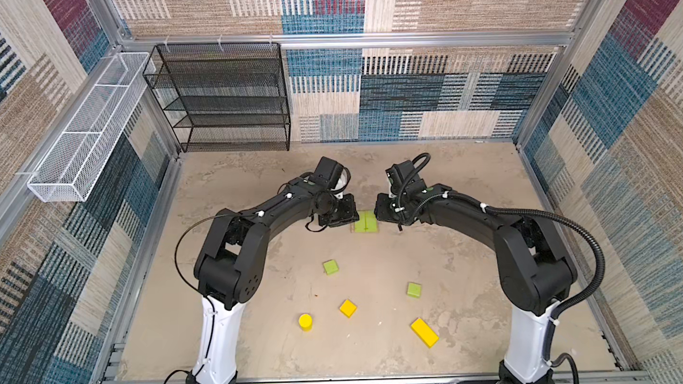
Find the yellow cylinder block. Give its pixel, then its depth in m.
(306, 322), 0.839 m
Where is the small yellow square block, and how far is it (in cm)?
(348, 308), 87.4 cm
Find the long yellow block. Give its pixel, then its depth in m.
(419, 326), 0.846 m
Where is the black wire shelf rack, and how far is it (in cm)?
(215, 98), 112.6 cm
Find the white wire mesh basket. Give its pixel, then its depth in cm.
(78, 150), 75.3 cm
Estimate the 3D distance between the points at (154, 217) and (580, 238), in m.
1.229
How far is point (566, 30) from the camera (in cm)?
96.2
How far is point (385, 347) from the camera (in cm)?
82.2
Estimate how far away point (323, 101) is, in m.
1.143
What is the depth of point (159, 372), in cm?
79.9
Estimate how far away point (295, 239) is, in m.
1.004
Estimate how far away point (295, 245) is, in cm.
99.5
